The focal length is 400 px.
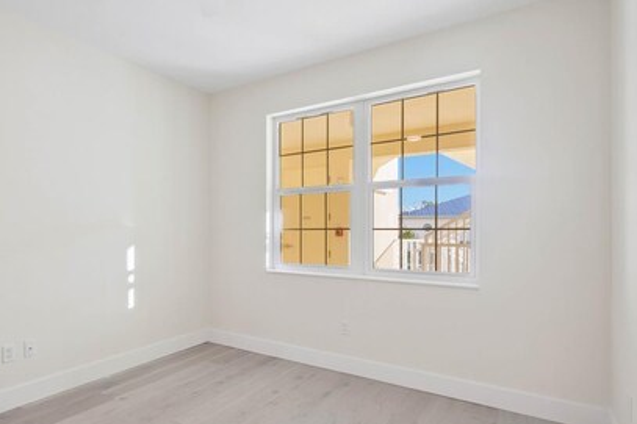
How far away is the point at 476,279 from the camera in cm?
302

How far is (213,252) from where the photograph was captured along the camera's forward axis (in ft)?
13.6

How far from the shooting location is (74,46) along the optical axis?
2821 mm

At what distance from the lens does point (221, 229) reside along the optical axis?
13.5ft

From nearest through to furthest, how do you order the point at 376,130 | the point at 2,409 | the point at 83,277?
the point at 2,409, the point at 83,277, the point at 376,130

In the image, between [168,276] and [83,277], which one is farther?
[168,276]

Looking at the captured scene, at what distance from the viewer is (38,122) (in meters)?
2.55

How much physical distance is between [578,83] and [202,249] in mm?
3251

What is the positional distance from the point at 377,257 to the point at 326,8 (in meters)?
1.91

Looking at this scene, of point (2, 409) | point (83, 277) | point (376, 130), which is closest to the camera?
point (2, 409)

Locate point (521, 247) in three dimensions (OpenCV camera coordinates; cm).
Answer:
(126, 24, 283)

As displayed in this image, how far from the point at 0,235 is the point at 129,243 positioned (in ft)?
3.40

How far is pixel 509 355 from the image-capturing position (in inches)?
111

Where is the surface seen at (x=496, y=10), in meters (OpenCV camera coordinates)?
(1.11, -1.30, 2.92)

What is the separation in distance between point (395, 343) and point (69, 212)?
2663mm

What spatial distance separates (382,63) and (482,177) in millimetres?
1177

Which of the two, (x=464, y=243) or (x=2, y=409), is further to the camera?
(x=464, y=243)

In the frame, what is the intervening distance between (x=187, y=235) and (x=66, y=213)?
129 cm

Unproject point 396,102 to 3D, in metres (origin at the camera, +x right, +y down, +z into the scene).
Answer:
(0.59, -0.87, 3.46)

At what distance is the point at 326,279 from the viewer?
3.51 m

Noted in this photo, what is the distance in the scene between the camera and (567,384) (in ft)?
8.76

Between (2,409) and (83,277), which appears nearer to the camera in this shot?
(2,409)

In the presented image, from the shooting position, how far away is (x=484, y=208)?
2.94 meters
